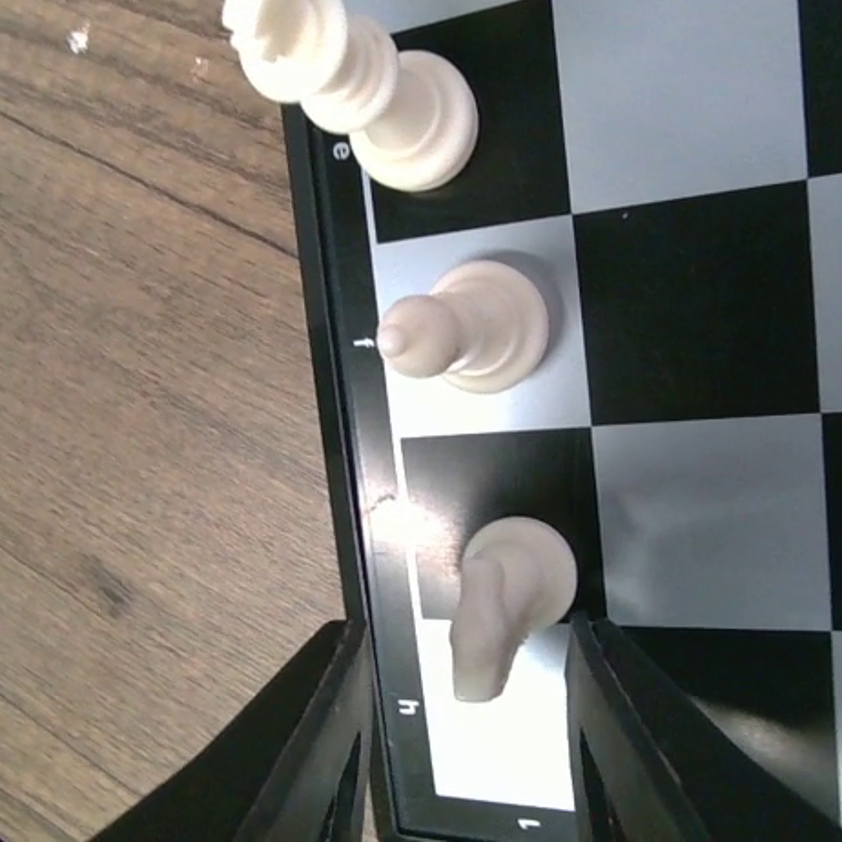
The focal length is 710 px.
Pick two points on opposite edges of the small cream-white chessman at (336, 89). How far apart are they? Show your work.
Physical size: about 1.3 cm
Edges: (312, 122), (381, 30)
Size in the image = sqrt((381 - 312)^2 + (122 - 30)^2) = 115 px
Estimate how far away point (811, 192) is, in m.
0.094
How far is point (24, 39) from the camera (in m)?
0.153
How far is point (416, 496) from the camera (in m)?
0.119
